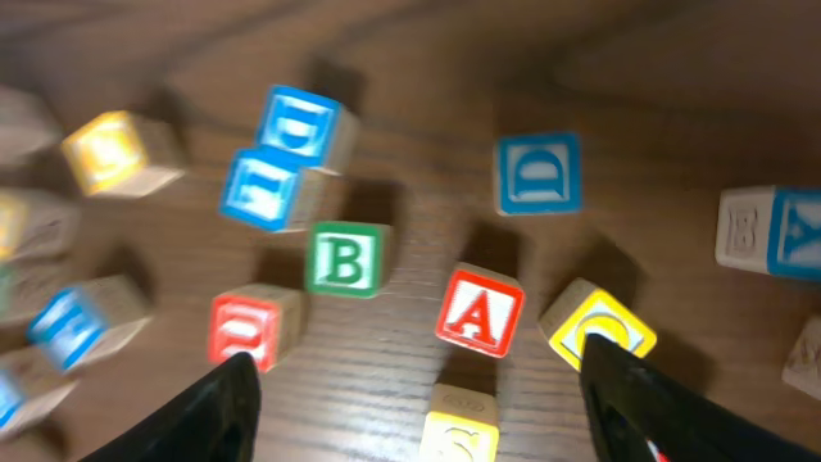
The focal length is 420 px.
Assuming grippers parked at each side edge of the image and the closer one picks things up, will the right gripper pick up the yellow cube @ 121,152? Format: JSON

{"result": "no"}

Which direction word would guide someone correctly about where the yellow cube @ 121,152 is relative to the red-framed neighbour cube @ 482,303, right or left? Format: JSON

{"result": "left"}

